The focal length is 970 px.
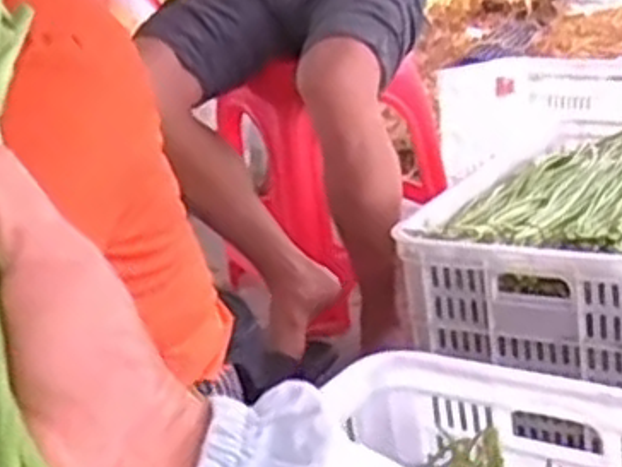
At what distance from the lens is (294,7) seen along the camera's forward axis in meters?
1.567

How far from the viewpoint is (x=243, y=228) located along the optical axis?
5.051 ft

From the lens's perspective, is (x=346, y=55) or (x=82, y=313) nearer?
(x=82, y=313)

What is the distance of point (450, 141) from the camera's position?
198.3 centimetres

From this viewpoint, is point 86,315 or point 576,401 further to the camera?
point 576,401

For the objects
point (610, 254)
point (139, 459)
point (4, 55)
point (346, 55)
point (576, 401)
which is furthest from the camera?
point (346, 55)

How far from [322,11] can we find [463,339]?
0.602 meters

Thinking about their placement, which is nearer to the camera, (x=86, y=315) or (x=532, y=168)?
(x=86, y=315)

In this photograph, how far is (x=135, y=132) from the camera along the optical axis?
2.897 ft

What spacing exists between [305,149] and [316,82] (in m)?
0.241

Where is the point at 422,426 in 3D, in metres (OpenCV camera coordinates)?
(0.114, 0.198, 0.984)

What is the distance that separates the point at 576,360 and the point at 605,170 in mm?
383

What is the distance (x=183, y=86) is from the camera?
5.037 feet

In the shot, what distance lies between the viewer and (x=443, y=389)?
953 mm

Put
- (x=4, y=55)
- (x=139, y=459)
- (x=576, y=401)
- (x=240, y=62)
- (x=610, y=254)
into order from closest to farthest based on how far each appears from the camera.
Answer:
(x=139, y=459)
(x=4, y=55)
(x=576, y=401)
(x=610, y=254)
(x=240, y=62)

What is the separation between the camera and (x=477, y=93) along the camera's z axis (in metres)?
1.895

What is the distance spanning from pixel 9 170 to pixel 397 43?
124.4 cm

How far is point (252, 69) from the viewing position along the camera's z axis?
157.6 cm

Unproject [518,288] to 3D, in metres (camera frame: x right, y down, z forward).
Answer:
(0.258, 0.068, 1.184)

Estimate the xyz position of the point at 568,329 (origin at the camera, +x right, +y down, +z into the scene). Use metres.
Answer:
(0.318, 0.119, 1.169)

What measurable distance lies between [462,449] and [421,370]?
0.300 ft

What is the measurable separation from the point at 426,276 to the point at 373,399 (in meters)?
0.297

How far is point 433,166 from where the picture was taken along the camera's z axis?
71.52 inches
